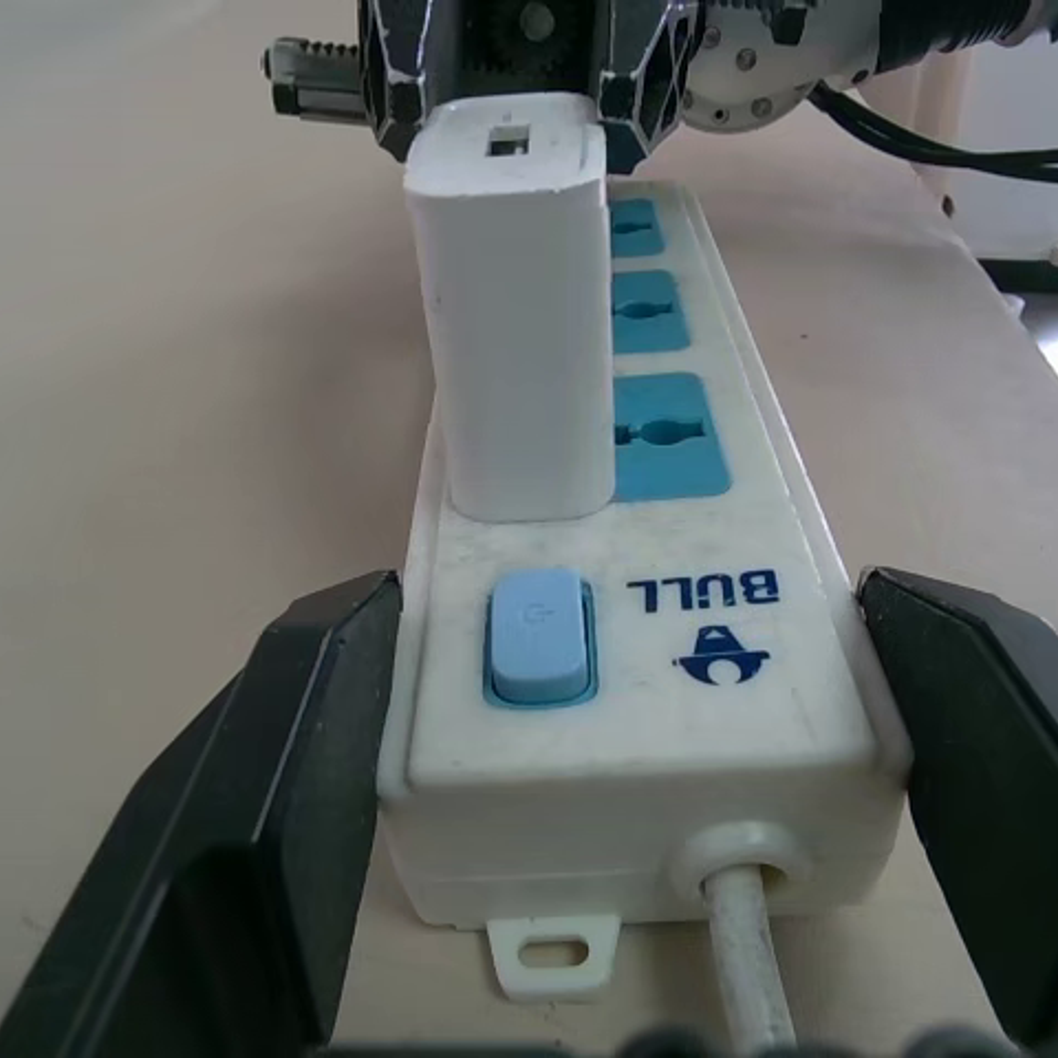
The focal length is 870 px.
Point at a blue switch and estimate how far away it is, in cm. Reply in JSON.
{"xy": [538, 640], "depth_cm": 10.0}
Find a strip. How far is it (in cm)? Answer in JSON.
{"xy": [721, 598], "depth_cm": 10.8}
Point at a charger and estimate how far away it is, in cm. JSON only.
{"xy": [512, 309], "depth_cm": 10.2}
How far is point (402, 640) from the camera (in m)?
0.106
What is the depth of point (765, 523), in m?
0.118
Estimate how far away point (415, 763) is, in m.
0.091
